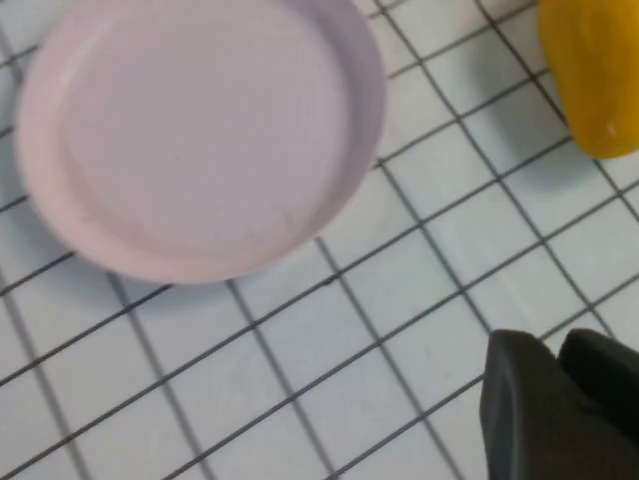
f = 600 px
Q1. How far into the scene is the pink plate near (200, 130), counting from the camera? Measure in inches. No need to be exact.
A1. Looks like 13 inches.

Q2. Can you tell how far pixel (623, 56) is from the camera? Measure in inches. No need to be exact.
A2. Its depth is about 11 inches.

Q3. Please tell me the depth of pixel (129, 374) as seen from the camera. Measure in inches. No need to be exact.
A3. 12 inches.

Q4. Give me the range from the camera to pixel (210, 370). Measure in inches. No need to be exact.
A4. Depth: 12 inches.

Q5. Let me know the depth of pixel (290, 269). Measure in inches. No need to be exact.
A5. I'd say 12 inches.

